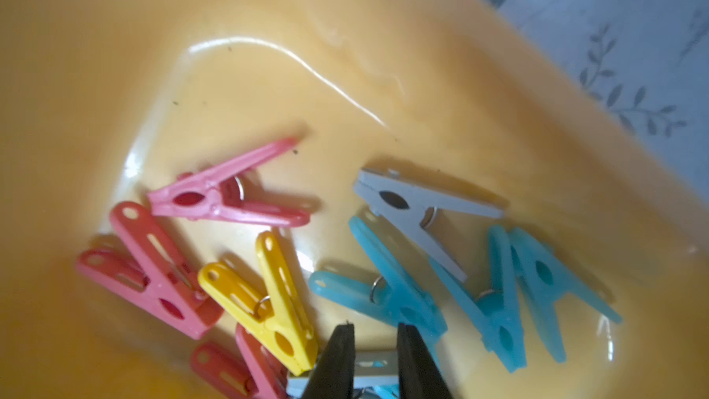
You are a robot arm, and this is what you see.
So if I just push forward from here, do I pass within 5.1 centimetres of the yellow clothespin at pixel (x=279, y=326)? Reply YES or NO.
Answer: YES
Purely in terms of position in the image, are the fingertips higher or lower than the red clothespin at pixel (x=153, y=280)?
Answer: Lower
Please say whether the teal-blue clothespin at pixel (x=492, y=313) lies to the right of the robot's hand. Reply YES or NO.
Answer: YES
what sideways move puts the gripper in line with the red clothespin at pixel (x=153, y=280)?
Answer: Left 8.4 centimetres
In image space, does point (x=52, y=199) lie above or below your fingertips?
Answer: Above
